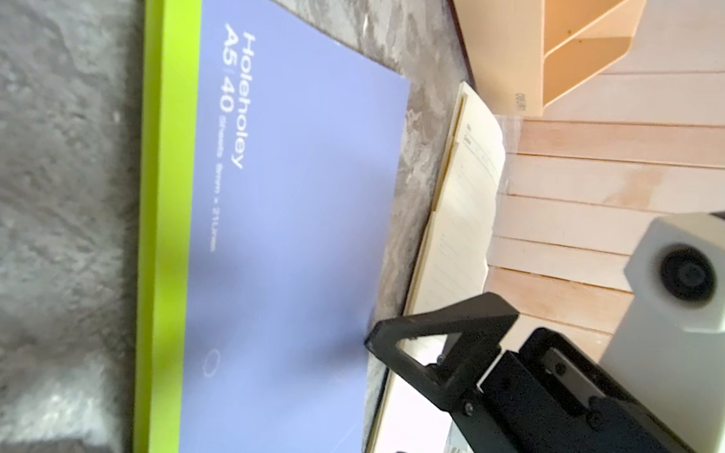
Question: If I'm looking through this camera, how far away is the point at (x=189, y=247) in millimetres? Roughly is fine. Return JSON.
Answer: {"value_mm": 89}

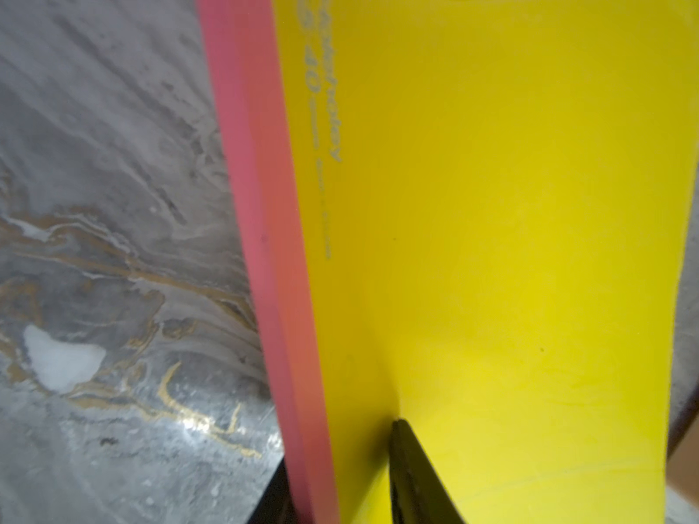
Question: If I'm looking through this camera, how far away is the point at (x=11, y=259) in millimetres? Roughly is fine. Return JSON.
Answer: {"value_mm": 82}

